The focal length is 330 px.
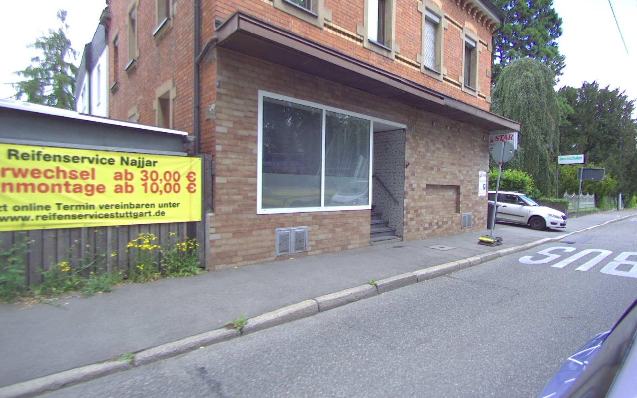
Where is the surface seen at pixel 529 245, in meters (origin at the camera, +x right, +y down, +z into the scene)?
(6.26, 1.43, 9.59)

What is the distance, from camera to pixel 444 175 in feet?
34.1

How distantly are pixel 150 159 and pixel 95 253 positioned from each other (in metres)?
1.45

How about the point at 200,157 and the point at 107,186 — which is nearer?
the point at 107,186

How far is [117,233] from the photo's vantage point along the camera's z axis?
469 cm

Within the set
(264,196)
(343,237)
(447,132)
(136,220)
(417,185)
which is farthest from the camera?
(447,132)

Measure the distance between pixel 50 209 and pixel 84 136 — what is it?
3.42 feet

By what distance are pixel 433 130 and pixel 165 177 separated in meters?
7.75

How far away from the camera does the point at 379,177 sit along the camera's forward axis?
9.66m

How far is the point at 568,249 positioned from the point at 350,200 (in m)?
6.71

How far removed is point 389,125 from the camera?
9.14m

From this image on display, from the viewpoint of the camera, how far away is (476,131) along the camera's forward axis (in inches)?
457

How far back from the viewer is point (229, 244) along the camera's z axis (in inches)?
222

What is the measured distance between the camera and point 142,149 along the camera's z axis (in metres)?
4.87

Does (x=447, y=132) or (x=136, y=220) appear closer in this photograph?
(x=136, y=220)

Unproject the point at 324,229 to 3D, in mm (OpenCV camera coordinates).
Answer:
(230, 699, 7106)

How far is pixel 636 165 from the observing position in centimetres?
3526

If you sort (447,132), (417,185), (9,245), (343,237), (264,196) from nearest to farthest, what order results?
(9,245) < (264,196) < (343,237) < (417,185) < (447,132)

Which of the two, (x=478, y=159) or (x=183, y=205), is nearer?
(x=183, y=205)

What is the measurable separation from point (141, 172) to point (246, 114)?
194cm

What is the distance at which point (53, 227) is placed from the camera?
424 cm

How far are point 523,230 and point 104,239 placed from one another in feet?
45.1

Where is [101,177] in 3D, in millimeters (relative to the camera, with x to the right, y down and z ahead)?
(-2944, -230, 4560)
